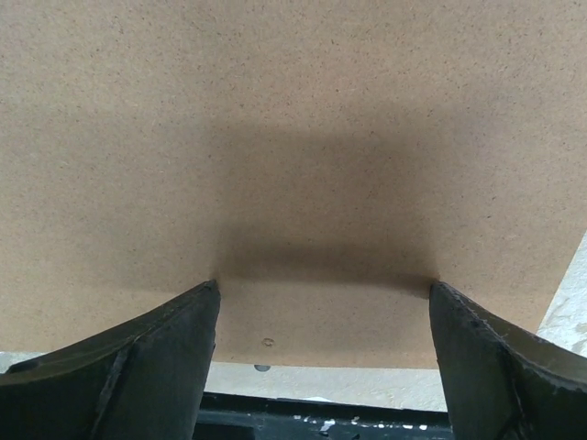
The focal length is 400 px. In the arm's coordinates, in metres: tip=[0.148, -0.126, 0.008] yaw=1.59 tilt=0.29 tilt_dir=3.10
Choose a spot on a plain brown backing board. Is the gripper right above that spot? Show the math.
Plain brown backing board: at (323, 151)
Going straight down, the gripper lands at: (326, 288)
Offset right in the picture ≈ 0.000 m
Offset up in the picture ≈ 0.055 m
Picture right, in the arm's axes = (cos(yaw), sin(yaw)) = (cos(1.59), sin(1.59)) = (-0.019, 1.000)
Picture up, in the arm's axes = (-sin(yaw), cos(yaw)) = (-1.000, -0.019)
Move = offset right × picture right + offset up × picture up = 0.000 × (-0.019, 1.000) + 0.055 × (-1.000, -0.019) = (-0.055, -0.001) m
New position = tip + move = (0.148, -0.126) + (-0.055, -0.001) = (0.093, -0.127) m
Distance to move = √((-0.055)² + (-0.001)²) = 0.055 m
Lined up (within 0.02 m)? 0.055 ≥ 0.02, so no
